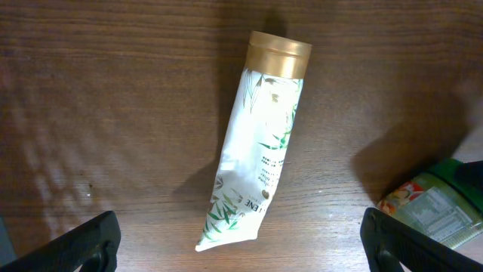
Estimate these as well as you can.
* **the gold cap at <277, 55> depth (from camera):** 0.17 m.
* **the gold cap at <277, 55> major axis length:** 0.04 m.
* **real distance the green-lidded jar at <435, 203> to the gold cap at <277, 55>:** 0.20 m.
